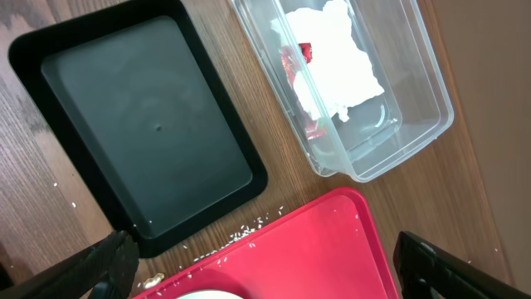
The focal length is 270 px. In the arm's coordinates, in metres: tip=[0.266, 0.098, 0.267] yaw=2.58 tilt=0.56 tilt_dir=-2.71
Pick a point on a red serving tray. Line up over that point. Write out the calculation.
Red serving tray: pixel (314, 257)
Going straight down, the gripper lands at: (197, 175)
Error right in the picture ≈ 0.177 m
Error up in the picture ≈ -0.130 m
Picture right, in the arm's axes = (cos(yaw), sin(yaw)) = (cos(2.58), sin(2.58)) = (-0.846, 0.533)
Picture up, in the arm's axes = (-sin(yaw), cos(yaw)) = (-0.533, -0.846)
Move = error right × picture right + error up × picture up = 0.177 × (-0.846, 0.533) + (-0.130) × (-0.533, -0.846) = (-0.080, 0.204) m
Target = tip + move = (0.266, 0.098) + (-0.080, 0.204) = (0.186, 0.302) m
Distance to move = √((-0.080)² + 0.204²) = 0.219 m
Already lined up (within 0.02 m)? 0.219 ≥ 0.02, so no
